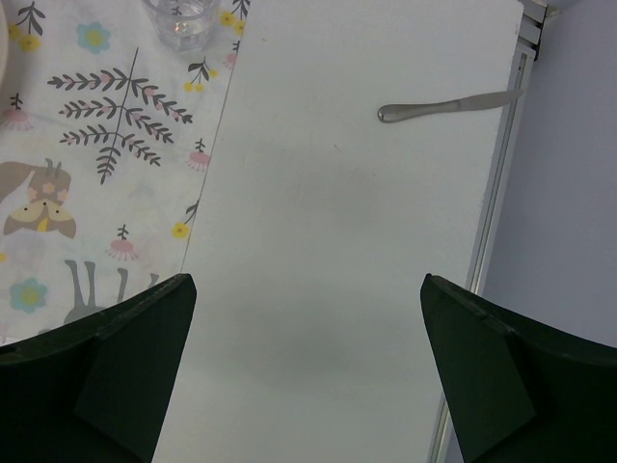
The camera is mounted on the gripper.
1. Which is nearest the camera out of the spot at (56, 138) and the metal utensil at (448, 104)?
The spot at (56, 138)
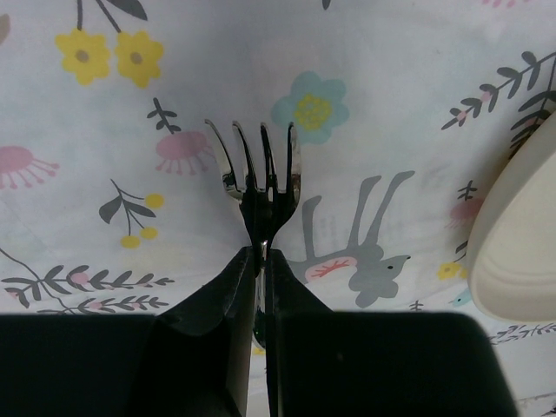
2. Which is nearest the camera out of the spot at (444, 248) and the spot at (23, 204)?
The spot at (23, 204)
